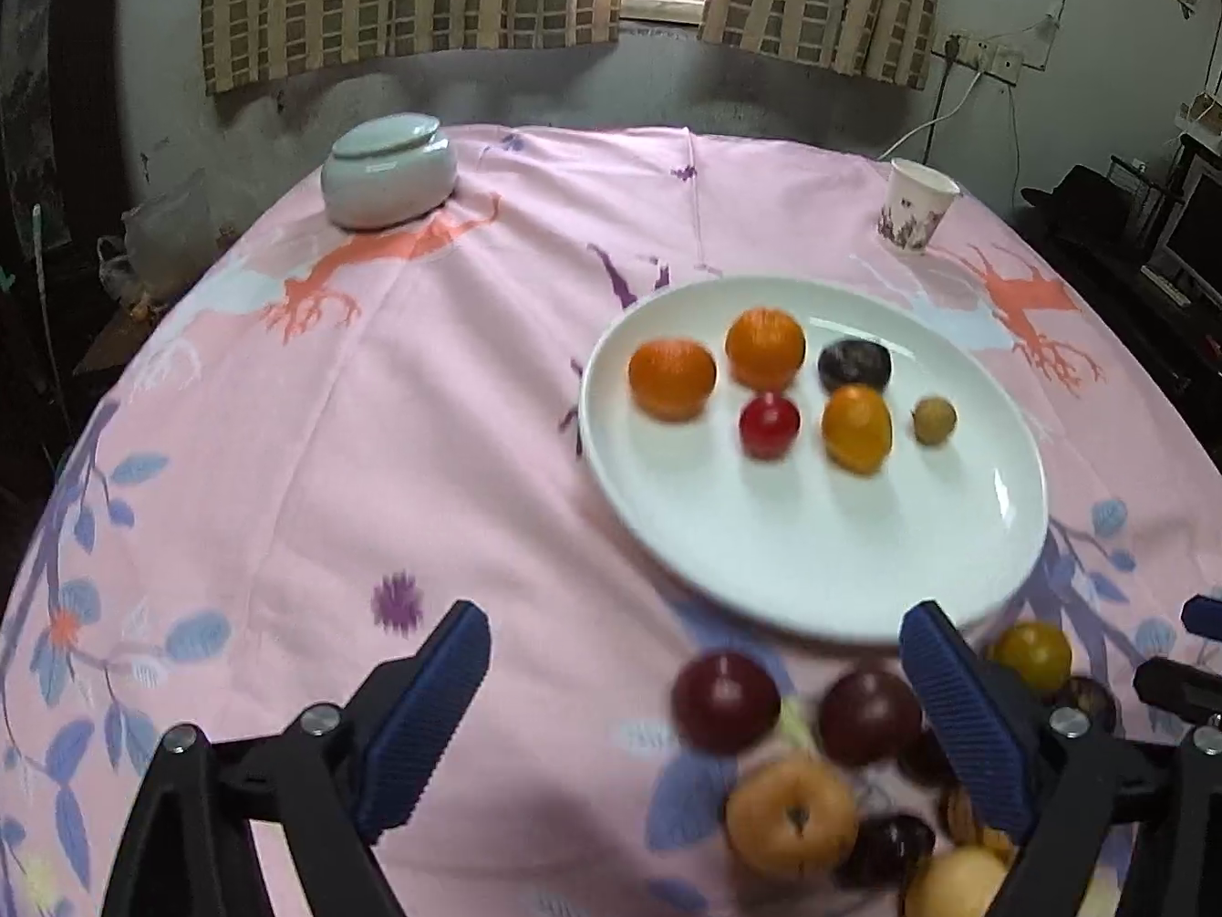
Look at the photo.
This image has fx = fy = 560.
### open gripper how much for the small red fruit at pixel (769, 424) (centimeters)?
3 centimeters

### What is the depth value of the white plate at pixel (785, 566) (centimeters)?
25 centimeters

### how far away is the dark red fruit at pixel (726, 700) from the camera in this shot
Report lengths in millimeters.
176 millimeters

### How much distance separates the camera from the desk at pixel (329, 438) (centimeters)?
26 centimeters

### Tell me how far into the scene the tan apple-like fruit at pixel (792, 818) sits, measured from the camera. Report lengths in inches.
6 inches

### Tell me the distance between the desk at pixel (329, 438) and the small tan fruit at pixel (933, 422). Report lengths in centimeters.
34 centimeters

